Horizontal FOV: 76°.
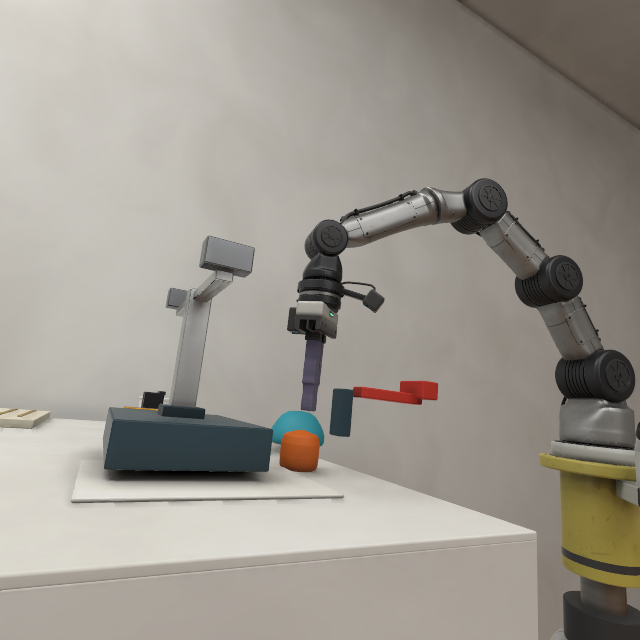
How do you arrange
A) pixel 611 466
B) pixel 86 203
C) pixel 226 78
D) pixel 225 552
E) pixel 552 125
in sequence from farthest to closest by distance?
pixel 552 125
pixel 226 78
pixel 86 203
pixel 611 466
pixel 225 552

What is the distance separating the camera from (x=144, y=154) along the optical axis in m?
1.252

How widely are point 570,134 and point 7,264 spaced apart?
2823mm

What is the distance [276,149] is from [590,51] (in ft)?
6.783

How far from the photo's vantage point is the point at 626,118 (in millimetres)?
2759

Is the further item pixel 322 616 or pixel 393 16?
pixel 393 16

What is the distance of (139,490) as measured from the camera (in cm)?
34.9

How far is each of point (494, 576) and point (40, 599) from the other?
0.309 meters

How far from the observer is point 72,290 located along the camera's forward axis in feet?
3.648

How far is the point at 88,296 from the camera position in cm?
112.8

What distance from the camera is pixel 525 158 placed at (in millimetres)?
2174

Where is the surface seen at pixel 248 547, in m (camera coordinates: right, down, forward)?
(-0.044, 0.139, 0.251)

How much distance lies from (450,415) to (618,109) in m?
2.486

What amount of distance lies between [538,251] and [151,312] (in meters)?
1.002

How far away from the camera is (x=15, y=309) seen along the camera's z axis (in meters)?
1.047

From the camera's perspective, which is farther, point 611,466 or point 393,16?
point 393,16

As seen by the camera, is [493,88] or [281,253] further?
[493,88]

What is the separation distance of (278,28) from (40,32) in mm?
796

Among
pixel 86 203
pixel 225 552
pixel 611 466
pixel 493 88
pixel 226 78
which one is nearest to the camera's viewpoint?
pixel 225 552

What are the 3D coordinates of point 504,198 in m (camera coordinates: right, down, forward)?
(0.311, -0.205, 0.692)

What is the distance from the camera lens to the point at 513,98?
2.199 meters

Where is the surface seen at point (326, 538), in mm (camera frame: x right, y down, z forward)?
(4, 150, 282)

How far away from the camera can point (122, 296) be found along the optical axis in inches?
45.97
